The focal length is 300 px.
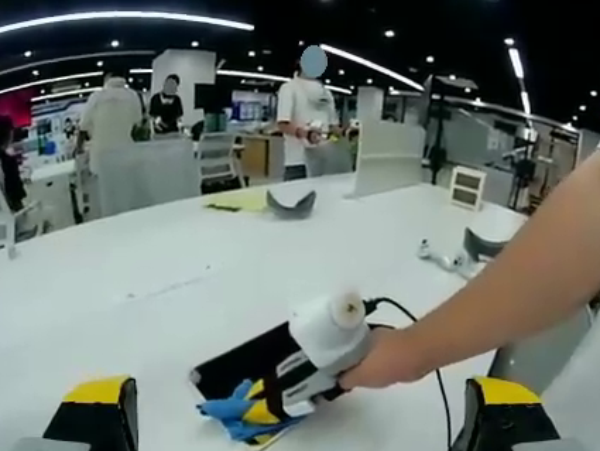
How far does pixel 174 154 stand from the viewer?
1.22 meters

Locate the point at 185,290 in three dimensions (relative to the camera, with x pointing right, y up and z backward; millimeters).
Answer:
(-238, -132, -582)

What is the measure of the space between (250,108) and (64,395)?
6324 mm

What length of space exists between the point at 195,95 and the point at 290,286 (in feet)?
12.94

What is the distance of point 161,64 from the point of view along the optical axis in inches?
204.35

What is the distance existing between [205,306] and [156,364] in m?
0.17

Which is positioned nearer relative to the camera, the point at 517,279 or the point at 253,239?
the point at 517,279

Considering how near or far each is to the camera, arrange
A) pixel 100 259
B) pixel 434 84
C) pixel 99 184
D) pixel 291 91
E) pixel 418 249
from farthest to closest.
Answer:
pixel 434 84, pixel 291 91, pixel 99 184, pixel 418 249, pixel 100 259

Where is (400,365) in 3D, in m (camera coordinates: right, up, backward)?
(0.099, -0.135, -0.259)

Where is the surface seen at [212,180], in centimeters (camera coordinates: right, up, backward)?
(-96.4, 51.0, -320.0)

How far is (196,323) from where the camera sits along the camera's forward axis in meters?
0.49

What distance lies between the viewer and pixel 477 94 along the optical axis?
5.11m

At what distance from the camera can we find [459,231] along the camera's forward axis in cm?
105.4

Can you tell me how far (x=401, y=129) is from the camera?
150.0cm

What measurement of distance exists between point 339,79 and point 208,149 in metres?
3.89

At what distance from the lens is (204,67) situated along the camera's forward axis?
551.2 centimetres

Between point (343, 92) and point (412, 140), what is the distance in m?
4.71

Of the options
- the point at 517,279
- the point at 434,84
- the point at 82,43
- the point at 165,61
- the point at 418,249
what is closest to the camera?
the point at 517,279

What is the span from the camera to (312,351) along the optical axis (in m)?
0.27

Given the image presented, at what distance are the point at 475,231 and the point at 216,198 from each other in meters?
1.08

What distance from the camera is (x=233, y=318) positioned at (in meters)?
0.51

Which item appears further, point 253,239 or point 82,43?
point 82,43

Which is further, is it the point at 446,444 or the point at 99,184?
the point at 99,184
